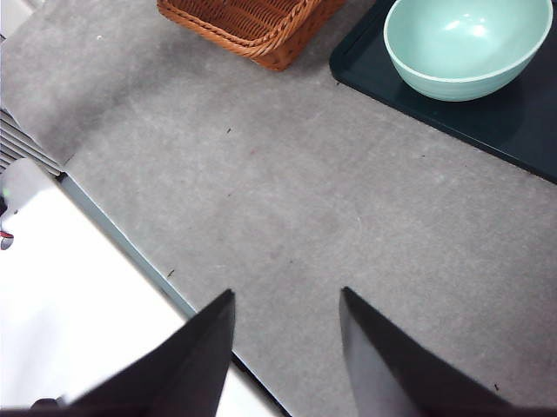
Operator: If you stood beside the camera facing the same way as the lens, which side is the teal bowl at pixel (455, 49) on, right or left?
Robot: right
Operator: Pushing it toward the image centre, which direction does the dark tray at pixel (511, 123) go: left or right?
Robot: left
Operator: If the image were rotated a full 360 degrees, which side would the dark tray at pixel (511, 123) be on, right or left?
Robot: right
